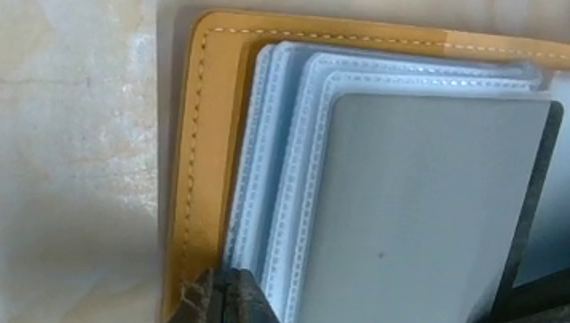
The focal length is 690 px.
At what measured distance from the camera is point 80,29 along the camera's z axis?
0.127 meters

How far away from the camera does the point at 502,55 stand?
0.576 ft

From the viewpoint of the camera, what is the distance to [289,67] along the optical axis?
0.140 meters

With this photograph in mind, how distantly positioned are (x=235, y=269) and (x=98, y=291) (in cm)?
2.9

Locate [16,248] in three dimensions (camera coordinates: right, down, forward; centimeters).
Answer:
(-5.2, 1.7, 12.7)

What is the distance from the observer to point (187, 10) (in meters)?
0.138

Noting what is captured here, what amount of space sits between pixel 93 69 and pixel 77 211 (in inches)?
1.10

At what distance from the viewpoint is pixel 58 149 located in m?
0.128

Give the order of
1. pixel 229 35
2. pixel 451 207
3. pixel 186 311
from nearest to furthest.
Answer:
1. pixel 186 311
2. pixel 229 35
3. pixel 451 207

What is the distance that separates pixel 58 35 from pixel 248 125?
0.041 meters

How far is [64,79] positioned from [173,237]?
0.130ft

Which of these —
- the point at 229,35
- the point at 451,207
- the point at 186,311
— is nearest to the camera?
the point at 186,311

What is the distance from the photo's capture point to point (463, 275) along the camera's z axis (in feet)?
0.549

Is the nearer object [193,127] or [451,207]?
[193,127]

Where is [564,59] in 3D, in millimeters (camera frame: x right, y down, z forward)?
(71, -26, 184)

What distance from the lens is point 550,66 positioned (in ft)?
0.596

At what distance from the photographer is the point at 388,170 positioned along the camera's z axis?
15.2cm

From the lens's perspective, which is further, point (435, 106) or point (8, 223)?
point (435, 106)

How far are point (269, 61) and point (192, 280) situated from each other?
49 mm

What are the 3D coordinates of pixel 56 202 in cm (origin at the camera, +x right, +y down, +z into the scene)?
(-4.4, 0.8, 13.0)

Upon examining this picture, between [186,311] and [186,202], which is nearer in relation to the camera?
[186,311]

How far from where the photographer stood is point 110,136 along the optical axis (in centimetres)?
13.4
